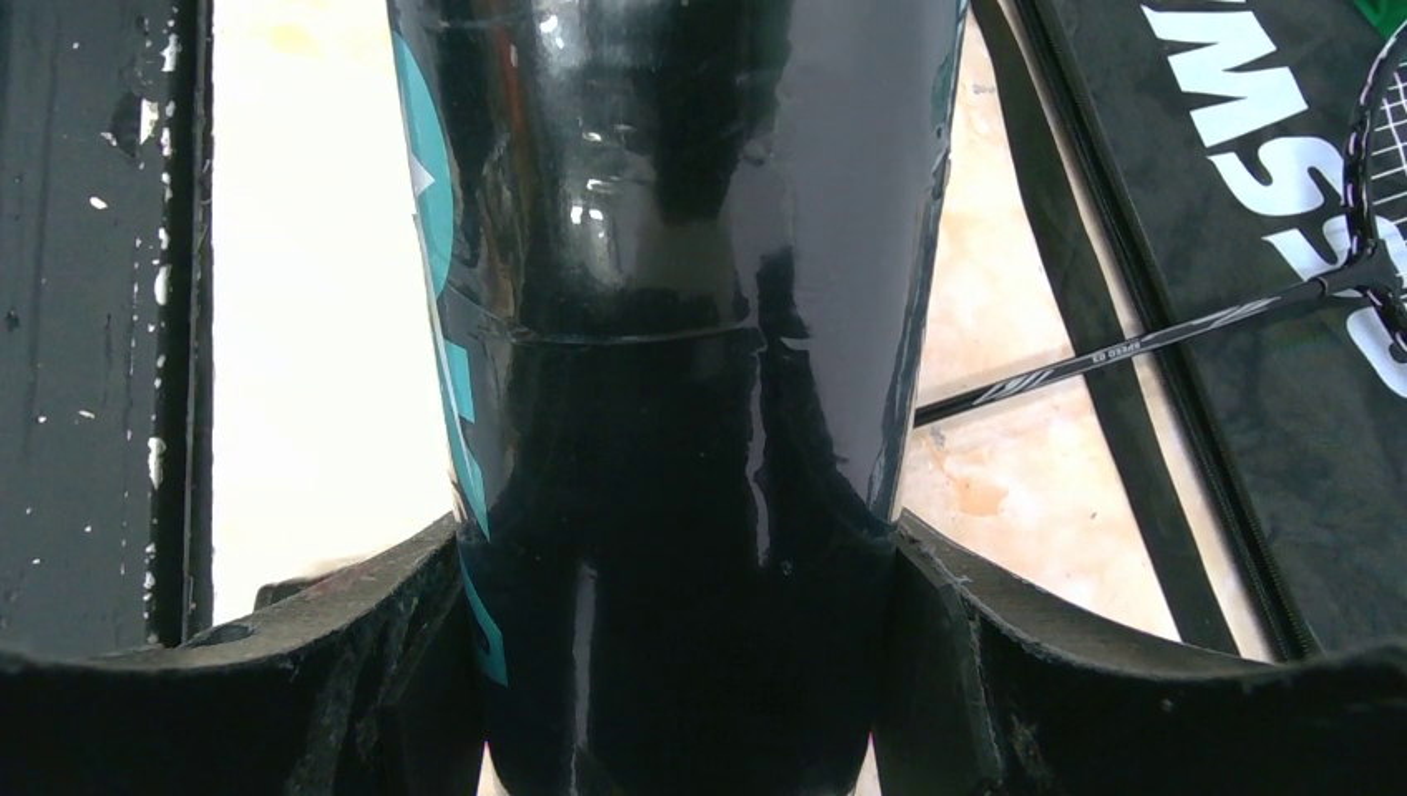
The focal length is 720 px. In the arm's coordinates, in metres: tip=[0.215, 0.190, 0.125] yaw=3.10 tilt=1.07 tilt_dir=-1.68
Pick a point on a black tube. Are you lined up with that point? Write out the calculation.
Black tube: pixel (681, 150)
Going straight down, the gripper lands at: (685, 501)
Error right in the picture ≈ -0.010 m
Error up in the picture ≈ 0.023 m
Picture right, in the arm's axes = (cos(yaw), sin(yaw)) = (cos(3.10), sin(3.10)) = (-0.999, 0.042)
Picture up, in the arm's axes = (-sin(yaw), cos(yaw)) = (-0.042, -0.999)
Move = error right × picture right + error up × picture up = -0.010 × (-0.999, 0.042) + 0.023 × (-0.042, -0.999) = (0.009, -0.023) m
Target = tip + move = (0.215, 0.190) + (0.009, -0.023) = (0.224, 0.167) m
Length of the move = √(0.009² + (-0.023)²) = 0.025 m
Lined up (within 0.02 m)? 0.025 ≥ 0.02, so no
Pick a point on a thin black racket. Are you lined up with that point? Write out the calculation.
Thin black racket: pixel (1374, 150)
Going straight down, the gripper lands at: (685, 501)
Error right in the picture ≈ 0.287 m
Error up in the picture ≈ 0.147 m
Picture right, in the arm's axes = (cos(yaw), sin(yaw)) = (cos(3.10), sin(3.10)) = (-0.999, 0.042)
Picture up, in the arm's axes = (-sin(yaw), cos(yaw)) = (-0.042, -0.999)
Move = error right × picture right + error up × picture up = 0.287 × (-0.999, 0.042) + 0.147 × (-0.042, -0.999) = (-0.293, -0.135) m
Target = tip + move = (0.215, 0.190) + (-0.293, -0.135) = (-0.078, 0.055) m
Length of the move = √((-0.293)² + (-0.135)²) = 0.323 m
Lined up (within 0.02 m)? 0.323 ≥ 0.02, so no
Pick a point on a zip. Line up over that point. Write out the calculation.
Zip: pixel (1291, 639)
Going straight down, the gripper lands at: (685, 501)
Error right in the picture ≈ 0.243 m
Error up in the picture ≈ -0.044 m
Picture right, in the arm's axes = (cos(yaw), sin(yaw)) = (cos(3.10), sin(3.10)) = (-0.999, 0.042)
Picture up, in the arm's axes = (-sin(yaw), cos(yaw)) = (-0.042, -0.999)
Move = error right × picture right + error up × picture up = 0.243 × (-0.999, 0.042) + (-0.044) × (-0.042, -0.999) = (-0.241, 0.054) m
Target = tip + move = (0.215, 0.190) + (-0.241, 0.054) = (-0.026, 0.244) m
Length of the move = √((-0.241)² + 0.054²) = 0.247 m
Lined up before moving (within 0.02 m)? 0.247 ≥ 0.02, so no
